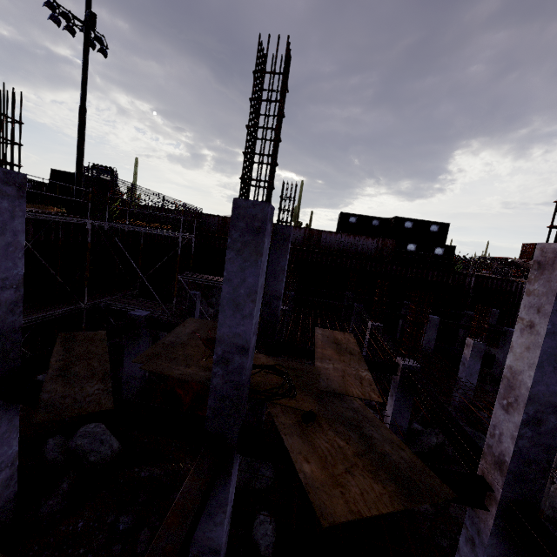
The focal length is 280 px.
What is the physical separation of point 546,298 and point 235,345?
193 inches

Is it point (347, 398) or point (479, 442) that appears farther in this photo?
point (479, 442)

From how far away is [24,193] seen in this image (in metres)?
5.54

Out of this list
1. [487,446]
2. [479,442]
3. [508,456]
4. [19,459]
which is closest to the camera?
[508,456]

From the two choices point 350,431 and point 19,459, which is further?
point 19,459

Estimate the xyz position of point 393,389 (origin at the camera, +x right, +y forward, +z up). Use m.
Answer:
(4.07, 9.82, -3.91)

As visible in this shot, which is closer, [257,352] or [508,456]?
[508,456]

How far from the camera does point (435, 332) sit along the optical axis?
61.9 ft

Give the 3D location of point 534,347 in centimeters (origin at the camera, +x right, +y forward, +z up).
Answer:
(397, 431, -107)

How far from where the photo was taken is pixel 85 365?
6582mm

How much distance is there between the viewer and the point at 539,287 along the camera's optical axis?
14.5 ft

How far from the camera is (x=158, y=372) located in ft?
21.9

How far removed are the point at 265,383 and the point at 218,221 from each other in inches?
1088

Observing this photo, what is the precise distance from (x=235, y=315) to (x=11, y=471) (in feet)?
21.5

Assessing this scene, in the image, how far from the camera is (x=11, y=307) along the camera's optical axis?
564cm

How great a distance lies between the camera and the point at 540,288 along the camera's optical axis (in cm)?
437

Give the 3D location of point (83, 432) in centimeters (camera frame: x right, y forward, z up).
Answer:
(-603, 859, -474)

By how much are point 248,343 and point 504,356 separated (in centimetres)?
2116

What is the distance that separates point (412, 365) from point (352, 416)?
4.36m

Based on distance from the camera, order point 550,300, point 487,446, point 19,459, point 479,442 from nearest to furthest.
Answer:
point 550,300
point 487,446
point 19,459
point 479,442

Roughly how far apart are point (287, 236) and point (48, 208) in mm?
25436

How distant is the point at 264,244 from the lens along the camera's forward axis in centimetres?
451

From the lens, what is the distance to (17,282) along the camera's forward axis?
5676mm
